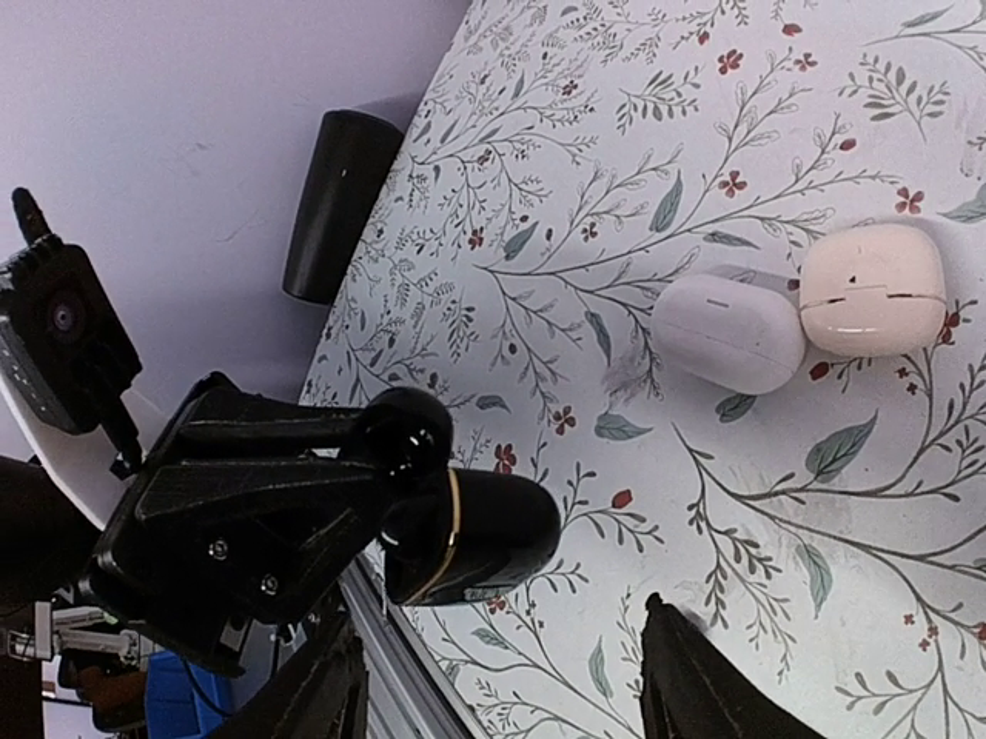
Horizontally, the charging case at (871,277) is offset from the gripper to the right.
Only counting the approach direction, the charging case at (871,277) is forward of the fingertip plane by 2.9 inches.
